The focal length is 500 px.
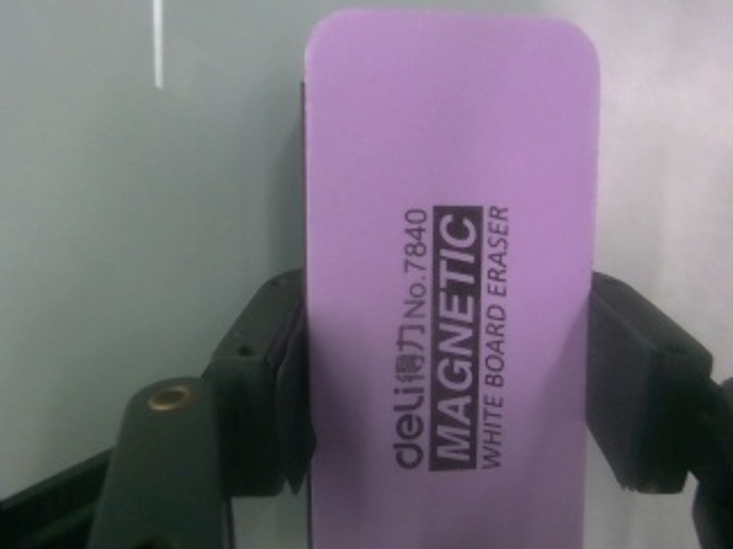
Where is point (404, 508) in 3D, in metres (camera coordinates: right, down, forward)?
(0.007, 0.041, 0.086)

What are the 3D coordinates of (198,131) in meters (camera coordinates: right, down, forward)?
(-0.075, -0.064, 0.225)

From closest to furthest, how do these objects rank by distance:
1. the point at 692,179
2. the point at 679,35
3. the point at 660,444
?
the point at 660,444, the point at 692,179, the point at 679,35

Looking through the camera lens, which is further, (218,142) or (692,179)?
(218,142)

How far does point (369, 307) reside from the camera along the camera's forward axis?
3.33 inches

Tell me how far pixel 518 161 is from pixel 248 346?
2.11 inches

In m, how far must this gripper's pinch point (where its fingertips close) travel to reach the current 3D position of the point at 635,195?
0.115

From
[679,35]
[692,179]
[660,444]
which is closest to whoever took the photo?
[660,444]

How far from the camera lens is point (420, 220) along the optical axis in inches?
3.30

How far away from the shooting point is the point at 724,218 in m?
0.167

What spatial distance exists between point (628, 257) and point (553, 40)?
0.115 m

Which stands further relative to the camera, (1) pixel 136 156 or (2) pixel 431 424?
(1) pixel 136 156

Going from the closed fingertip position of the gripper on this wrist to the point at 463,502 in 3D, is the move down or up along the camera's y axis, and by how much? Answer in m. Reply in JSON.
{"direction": "down", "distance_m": 0.032}

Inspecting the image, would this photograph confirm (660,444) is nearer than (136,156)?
Yes

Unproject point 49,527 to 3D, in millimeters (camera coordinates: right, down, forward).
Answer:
(-40, 32, 64)

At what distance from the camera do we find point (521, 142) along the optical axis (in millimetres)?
83

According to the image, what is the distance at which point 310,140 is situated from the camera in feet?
0.273

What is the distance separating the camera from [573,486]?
0.283ft

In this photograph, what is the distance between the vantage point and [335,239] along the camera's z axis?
84 mm

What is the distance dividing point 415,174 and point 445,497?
0.056 metres

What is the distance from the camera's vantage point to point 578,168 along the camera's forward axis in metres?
0.084

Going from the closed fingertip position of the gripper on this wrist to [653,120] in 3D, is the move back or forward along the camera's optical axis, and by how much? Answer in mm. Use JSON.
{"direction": "forward", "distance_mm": 77}

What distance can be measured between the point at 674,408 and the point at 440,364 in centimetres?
3.5

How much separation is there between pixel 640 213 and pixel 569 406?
121 millimetres

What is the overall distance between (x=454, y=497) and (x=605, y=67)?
0.195m

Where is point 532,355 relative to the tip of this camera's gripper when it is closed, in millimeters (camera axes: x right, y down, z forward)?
(13, 7, -28)

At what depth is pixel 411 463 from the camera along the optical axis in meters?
0.086
